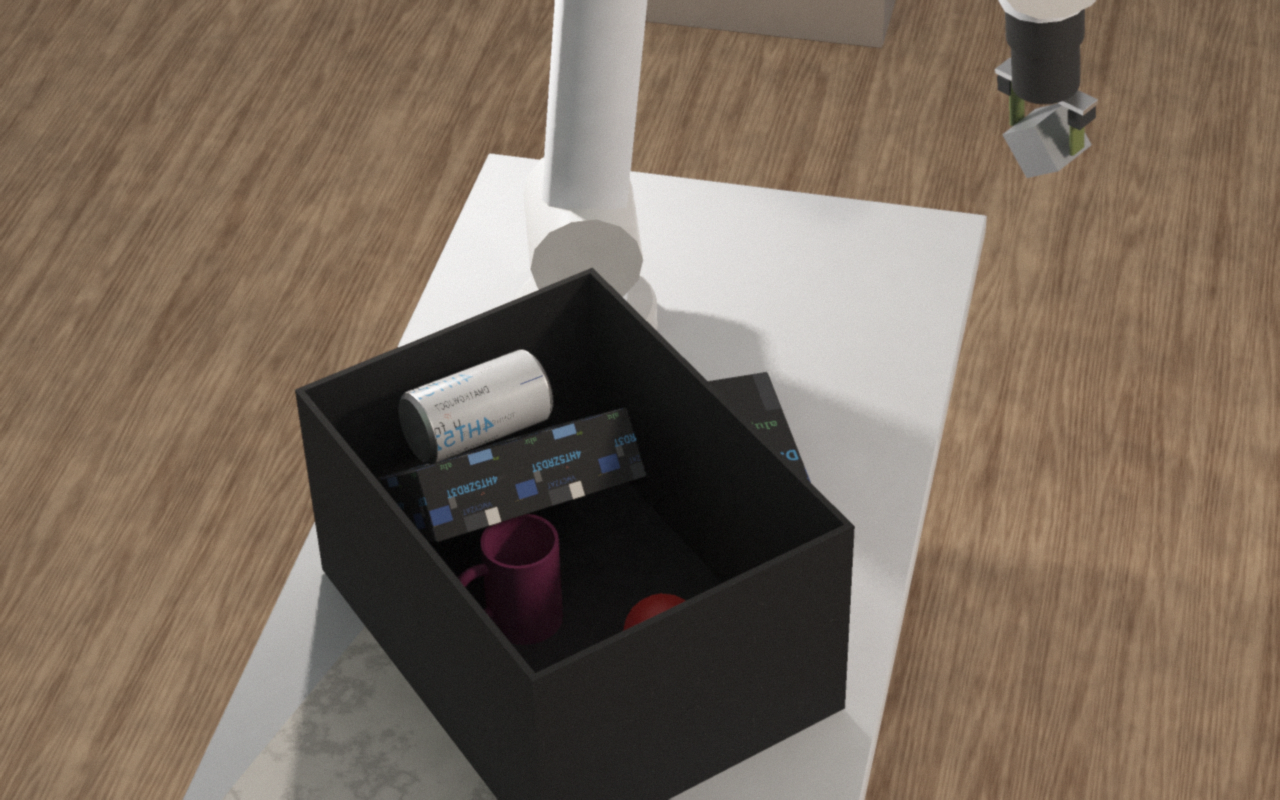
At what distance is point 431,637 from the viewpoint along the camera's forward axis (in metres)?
2.033

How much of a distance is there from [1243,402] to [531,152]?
117.8 centimetres

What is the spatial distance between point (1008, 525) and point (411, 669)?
4.263 feet

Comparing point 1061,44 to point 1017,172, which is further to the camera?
point 1017,172

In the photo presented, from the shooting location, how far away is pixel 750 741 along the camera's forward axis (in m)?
2.060

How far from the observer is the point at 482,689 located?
6.449 feet

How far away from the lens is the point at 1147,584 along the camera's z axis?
10.303 feet

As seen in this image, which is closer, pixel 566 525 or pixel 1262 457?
pixel 566 525

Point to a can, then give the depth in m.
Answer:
[475,406], 2.114 m

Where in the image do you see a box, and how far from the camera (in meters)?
[517,475], 2.097 meters

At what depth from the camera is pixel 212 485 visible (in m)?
3.313

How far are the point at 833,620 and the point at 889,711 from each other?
994mm

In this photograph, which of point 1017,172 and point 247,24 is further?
point 247,24

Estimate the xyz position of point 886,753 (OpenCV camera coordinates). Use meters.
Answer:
(0.295, 0.423, 2.941)

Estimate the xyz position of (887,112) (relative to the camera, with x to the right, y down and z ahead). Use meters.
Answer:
(0.396, -0.460, 3.930)

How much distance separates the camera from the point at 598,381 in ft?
7.528

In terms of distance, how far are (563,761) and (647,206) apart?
0.880 metres

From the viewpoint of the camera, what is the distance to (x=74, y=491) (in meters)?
3.310

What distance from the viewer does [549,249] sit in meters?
2.359
